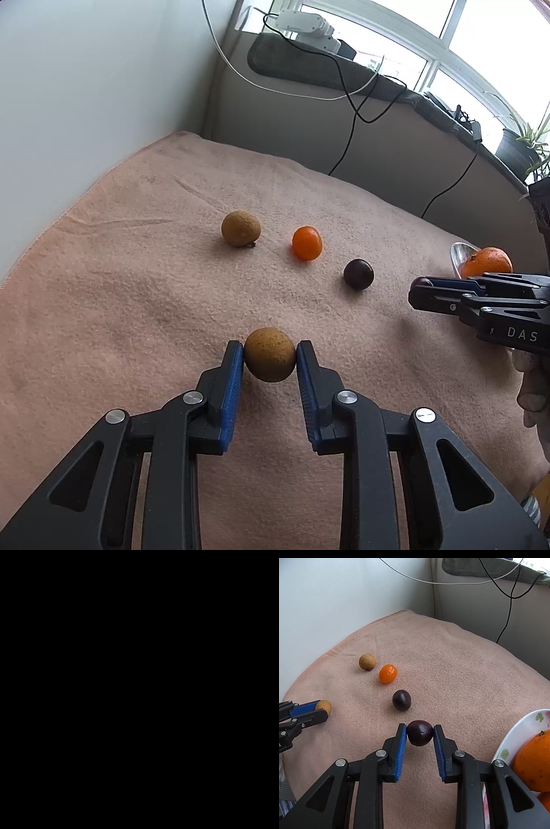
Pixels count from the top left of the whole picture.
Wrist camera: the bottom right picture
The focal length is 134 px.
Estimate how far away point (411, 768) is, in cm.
12.2
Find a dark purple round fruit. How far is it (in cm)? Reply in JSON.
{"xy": [420, 733], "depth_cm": 10.9}
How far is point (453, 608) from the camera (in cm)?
36.3
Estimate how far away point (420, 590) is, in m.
0.335
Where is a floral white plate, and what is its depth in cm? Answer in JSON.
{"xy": [525, 722], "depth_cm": 10.3}
